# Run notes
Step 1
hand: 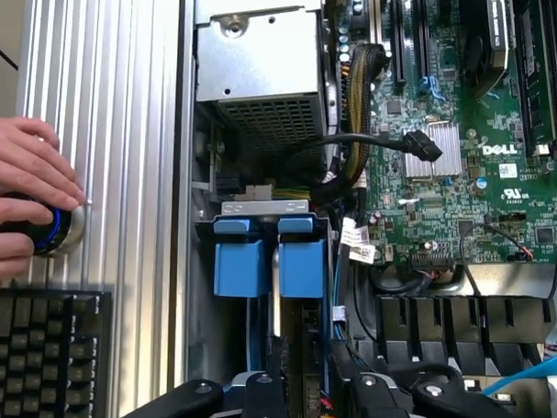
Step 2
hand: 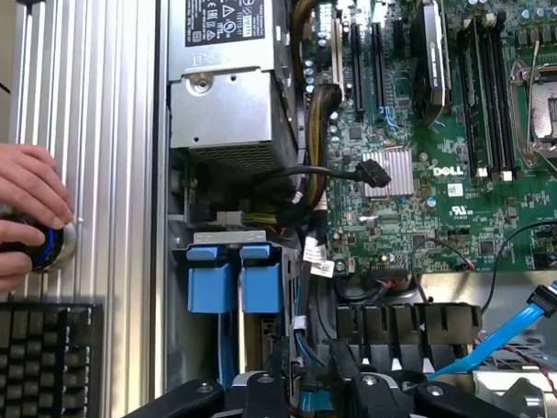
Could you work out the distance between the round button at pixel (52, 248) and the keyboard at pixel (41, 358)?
11 centimeters

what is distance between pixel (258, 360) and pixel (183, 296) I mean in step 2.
6 centimeters

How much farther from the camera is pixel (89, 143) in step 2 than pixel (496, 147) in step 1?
12 centimeters

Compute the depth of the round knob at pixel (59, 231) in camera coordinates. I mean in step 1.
35 centimeters

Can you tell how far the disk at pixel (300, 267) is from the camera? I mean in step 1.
18 centimeters

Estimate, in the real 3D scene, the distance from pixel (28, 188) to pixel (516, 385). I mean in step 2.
43 centimeters

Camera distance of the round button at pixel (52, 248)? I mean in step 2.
38 centimeters

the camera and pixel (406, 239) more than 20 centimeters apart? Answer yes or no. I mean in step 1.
Yes

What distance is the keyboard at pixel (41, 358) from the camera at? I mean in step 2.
35 centimeters

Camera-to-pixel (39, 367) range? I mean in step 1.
32 centimeters

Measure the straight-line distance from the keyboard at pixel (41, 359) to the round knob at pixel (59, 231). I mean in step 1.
12 centimeters

